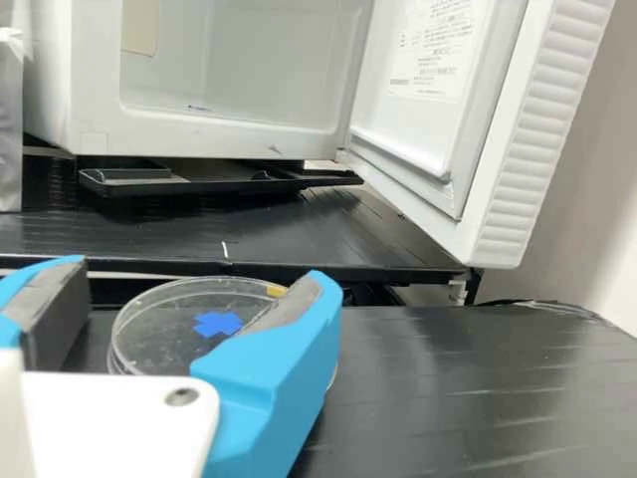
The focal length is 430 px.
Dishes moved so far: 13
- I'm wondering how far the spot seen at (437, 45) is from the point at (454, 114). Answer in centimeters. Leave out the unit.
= 7.3
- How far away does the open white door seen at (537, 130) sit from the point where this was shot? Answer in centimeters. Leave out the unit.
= 22.8
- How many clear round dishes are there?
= There is one clear round dish.
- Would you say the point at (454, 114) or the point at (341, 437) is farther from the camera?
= point at (454, 114)
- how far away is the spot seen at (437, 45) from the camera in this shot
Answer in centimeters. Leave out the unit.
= 32.3
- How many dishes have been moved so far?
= 13 dishes
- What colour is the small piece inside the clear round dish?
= Blue
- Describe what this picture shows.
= A gripper with blue and grey fingers is close to a clear round dish on a dark surface, with an open white appliance behind it.
